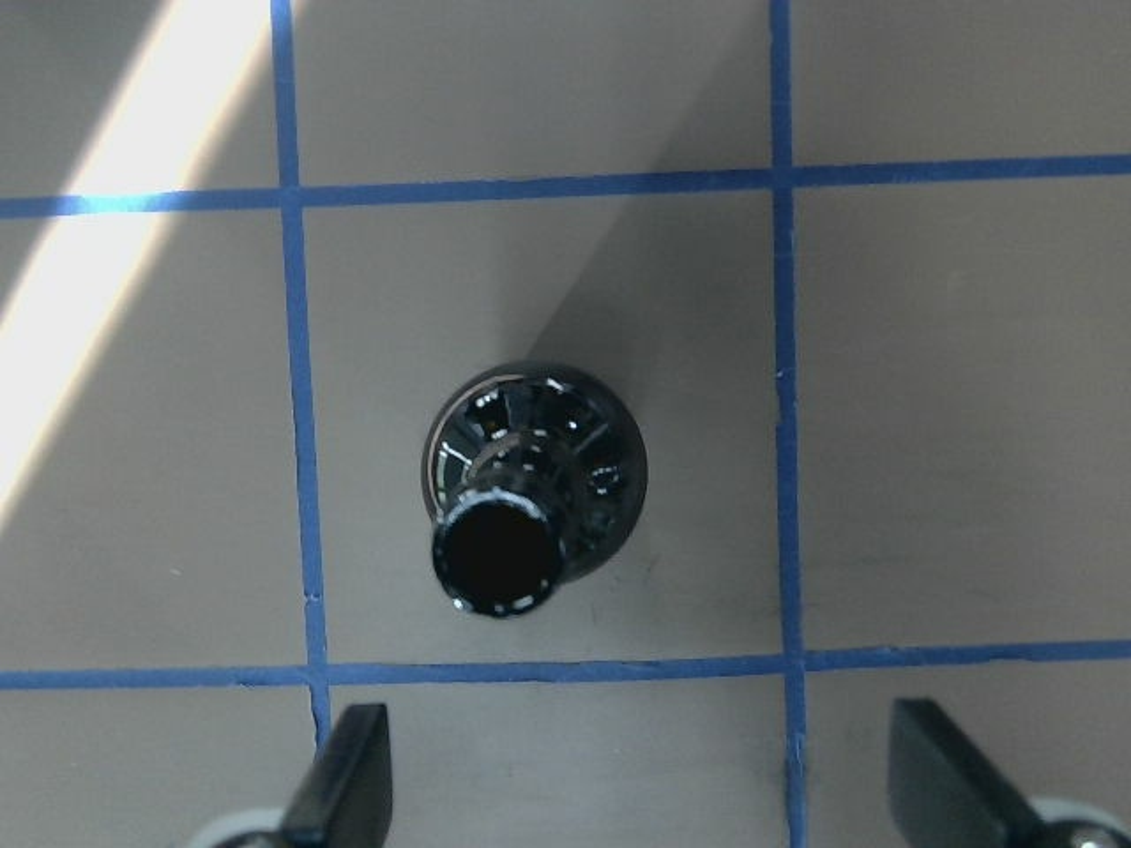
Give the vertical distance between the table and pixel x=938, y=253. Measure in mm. 0 millimeters
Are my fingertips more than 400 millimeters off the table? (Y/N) N
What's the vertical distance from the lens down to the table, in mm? 406 millimeters
